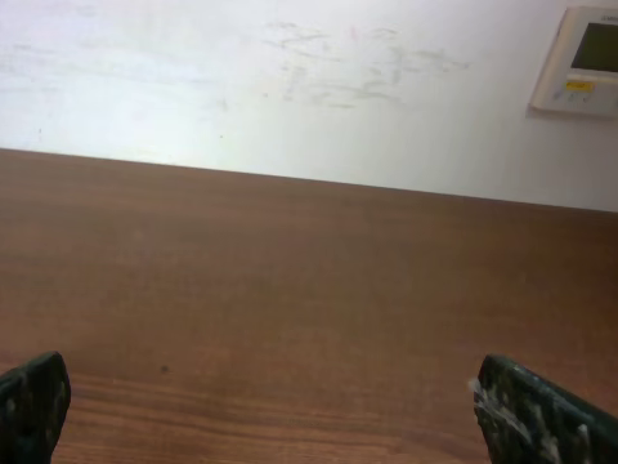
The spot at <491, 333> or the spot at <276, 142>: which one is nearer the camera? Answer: The spot at <491, 333>
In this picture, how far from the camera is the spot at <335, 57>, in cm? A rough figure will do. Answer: Around 55 cm
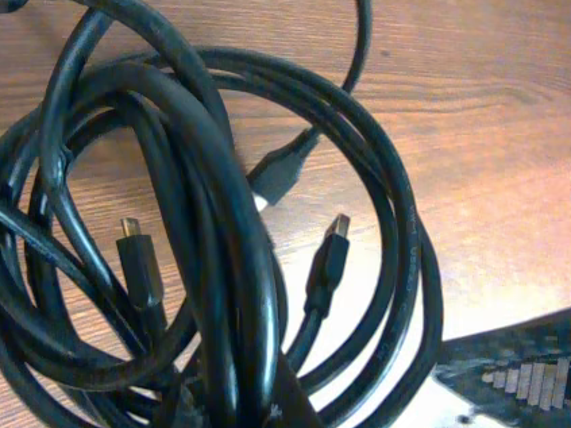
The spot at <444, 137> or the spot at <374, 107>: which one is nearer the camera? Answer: The spot at <374, 107>
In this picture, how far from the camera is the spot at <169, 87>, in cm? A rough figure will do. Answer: Around 8 cm
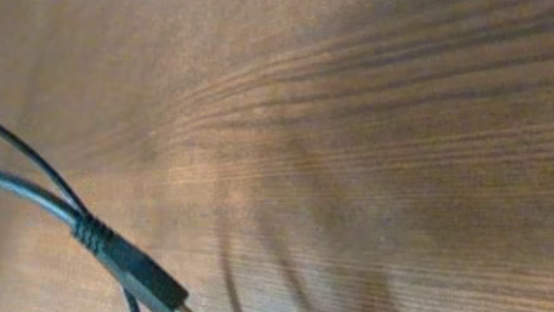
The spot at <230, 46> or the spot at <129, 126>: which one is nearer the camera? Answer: The spot at <230, 46>
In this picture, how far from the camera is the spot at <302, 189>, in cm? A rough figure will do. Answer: Around 27 cm
